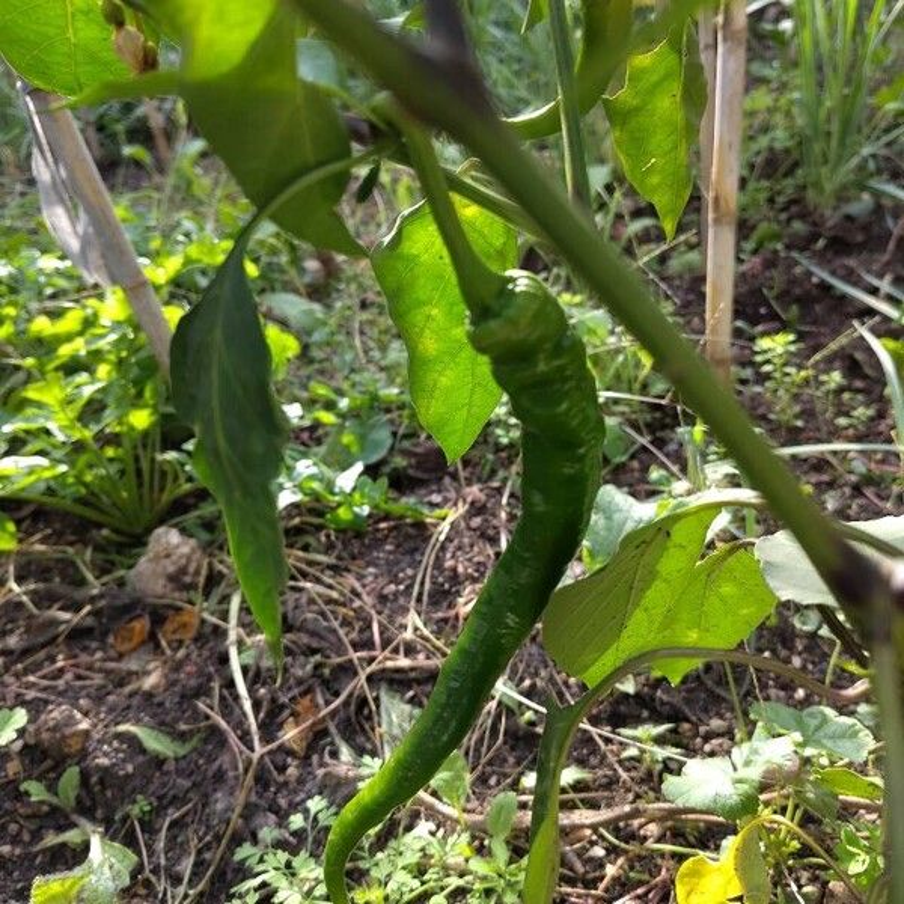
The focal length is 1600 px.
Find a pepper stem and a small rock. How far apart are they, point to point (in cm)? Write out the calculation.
Pepper stem: pixel (446, 214), depth ≈ 40.3 cm
Small rock: pixel (167, 567), depth ≈ 76.1 cm
Gap across the image ≈ 17.6 cm
Depth gap = 76.1 − 40.3 = 35.8 cm
Straight-line distance = √(gap across the image² + depth gap²) = √(17.6² + 35.8²) = 39.9 cm
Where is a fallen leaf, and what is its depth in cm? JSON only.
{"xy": [302, 719], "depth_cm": 69.8}
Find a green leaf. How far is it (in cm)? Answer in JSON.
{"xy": [235, 430], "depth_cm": 40.4}
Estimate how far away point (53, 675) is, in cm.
73.2
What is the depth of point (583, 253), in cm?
37.2
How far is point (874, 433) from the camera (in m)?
0.806
